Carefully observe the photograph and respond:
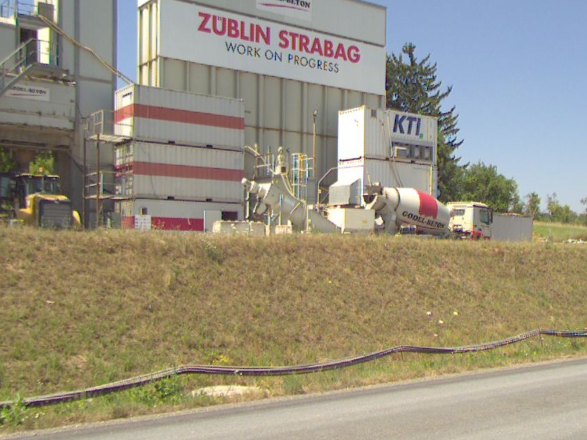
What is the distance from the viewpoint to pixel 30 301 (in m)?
11.8

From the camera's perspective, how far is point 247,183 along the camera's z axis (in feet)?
114

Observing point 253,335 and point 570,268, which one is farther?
point 570,268

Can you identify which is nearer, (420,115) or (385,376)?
(385,376)

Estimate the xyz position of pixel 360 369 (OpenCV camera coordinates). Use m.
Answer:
(0.98, 2.10, 10.64)

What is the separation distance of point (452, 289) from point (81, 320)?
9409 mm

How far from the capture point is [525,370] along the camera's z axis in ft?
34.8

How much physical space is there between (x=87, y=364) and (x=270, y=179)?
1148 inches

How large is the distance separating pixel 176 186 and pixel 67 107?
625 cm

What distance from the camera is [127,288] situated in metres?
13.1

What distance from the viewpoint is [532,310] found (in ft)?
60.8

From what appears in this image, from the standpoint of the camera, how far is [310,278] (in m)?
15.7

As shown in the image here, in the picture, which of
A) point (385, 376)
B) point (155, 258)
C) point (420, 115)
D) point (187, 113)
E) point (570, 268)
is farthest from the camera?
point (420, 115)

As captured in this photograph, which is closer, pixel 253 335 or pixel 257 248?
pixel 253 335

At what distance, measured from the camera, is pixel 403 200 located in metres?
39.3

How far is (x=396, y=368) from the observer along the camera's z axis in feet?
35.9

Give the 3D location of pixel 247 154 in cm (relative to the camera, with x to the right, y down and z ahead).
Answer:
(-263, -363, 4290)

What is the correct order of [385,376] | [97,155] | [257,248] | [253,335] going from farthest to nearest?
[97,155] → [257,248] → [253,335] → [385,376]

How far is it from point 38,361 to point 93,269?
9.64 feet

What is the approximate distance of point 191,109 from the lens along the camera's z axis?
36975mm

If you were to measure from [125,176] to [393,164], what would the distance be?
16.2 meters

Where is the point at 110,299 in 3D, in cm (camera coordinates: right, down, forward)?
(-310, 131, 1262)

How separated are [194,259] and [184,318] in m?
2.04
